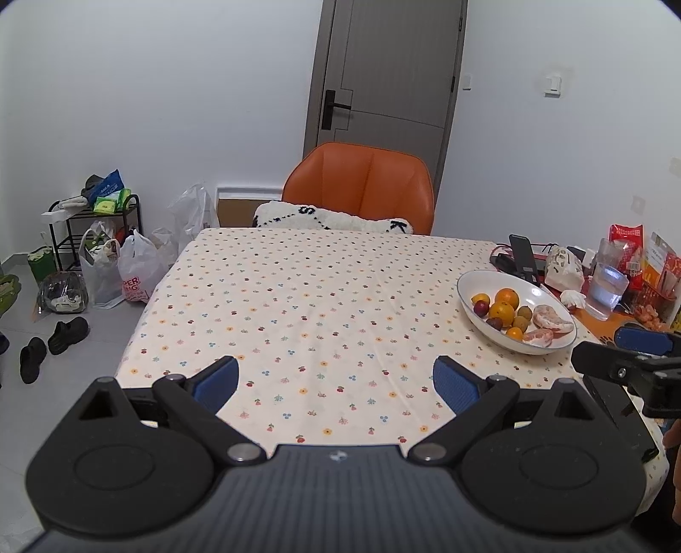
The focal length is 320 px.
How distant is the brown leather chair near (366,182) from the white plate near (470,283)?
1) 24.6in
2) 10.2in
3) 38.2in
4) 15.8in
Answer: 1
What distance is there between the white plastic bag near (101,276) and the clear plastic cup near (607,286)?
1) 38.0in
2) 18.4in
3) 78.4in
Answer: 3
